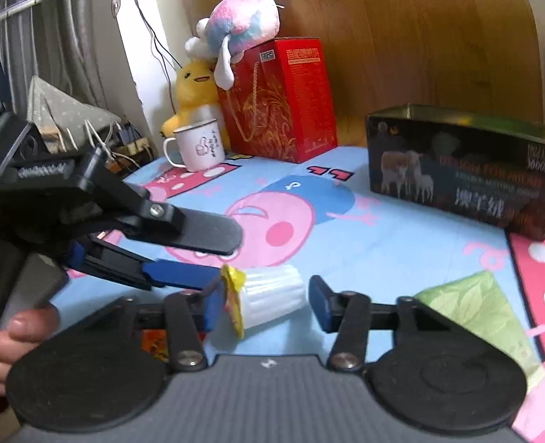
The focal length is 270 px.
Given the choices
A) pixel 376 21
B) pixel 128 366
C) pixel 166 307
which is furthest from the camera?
pixel 376 21

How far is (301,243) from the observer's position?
8.97 inches

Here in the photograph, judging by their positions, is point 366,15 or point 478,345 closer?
point 478,345

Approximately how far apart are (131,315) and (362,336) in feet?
0.23

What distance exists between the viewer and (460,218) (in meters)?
0.20

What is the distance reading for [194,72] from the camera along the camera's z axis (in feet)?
1.55

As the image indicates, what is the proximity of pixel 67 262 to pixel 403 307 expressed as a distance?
17.4cm

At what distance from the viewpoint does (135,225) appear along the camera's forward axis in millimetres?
95

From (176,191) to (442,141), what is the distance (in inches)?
14.82

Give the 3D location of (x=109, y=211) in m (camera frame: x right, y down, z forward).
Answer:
(-0.065, -0.004, 0.092)

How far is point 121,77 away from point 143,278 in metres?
0.83

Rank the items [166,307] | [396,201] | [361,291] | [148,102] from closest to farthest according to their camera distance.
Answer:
[166,307] → [361,291] → [396,201] → [148,102]

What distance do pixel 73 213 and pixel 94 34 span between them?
3.416 ft

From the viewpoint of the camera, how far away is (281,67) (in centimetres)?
33.5

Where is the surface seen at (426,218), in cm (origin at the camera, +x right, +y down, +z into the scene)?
(13.9, -0.2, 21.3)

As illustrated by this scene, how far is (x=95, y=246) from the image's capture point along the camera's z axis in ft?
0.50

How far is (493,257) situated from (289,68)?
345 mm

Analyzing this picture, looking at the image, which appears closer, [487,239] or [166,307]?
[166,307]

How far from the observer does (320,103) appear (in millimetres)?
396

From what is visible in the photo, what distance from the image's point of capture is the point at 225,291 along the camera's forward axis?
0.419 ft

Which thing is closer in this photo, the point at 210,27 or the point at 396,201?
the point at 396,201

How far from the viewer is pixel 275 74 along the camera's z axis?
350mm

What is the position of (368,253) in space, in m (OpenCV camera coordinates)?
(0.074, 0.025, 0.197)
